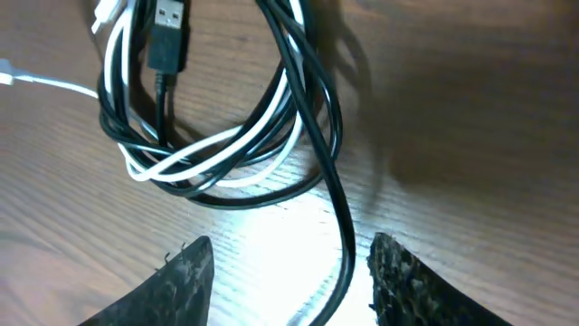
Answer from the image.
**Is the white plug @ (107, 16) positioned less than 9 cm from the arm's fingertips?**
Nope

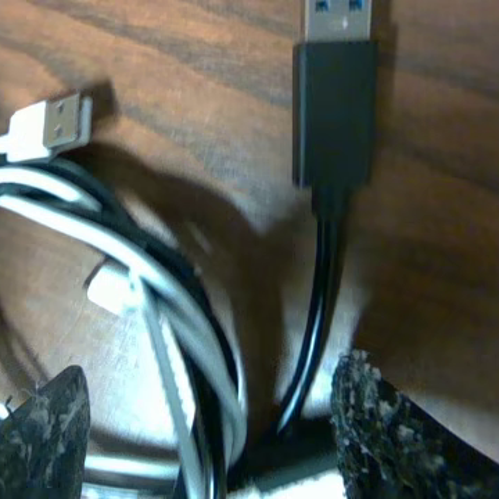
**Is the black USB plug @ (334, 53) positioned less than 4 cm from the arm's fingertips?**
Nope

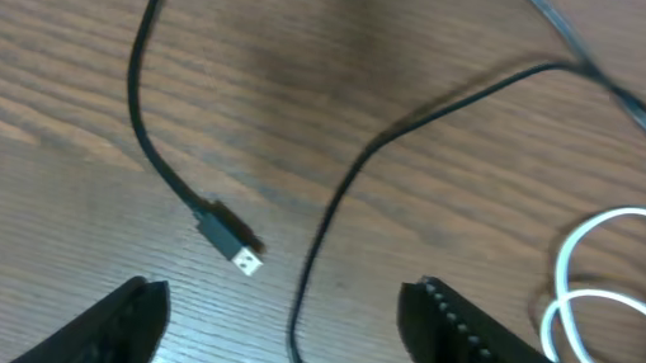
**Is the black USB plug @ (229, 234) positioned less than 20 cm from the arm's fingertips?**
Yep

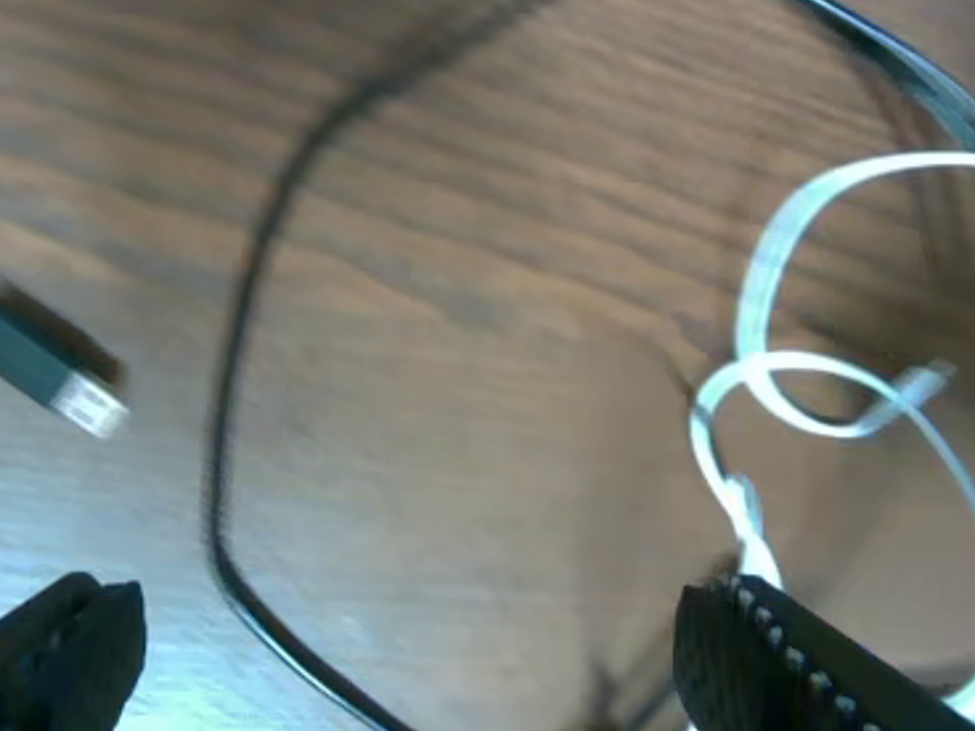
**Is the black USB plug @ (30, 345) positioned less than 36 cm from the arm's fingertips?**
Yep

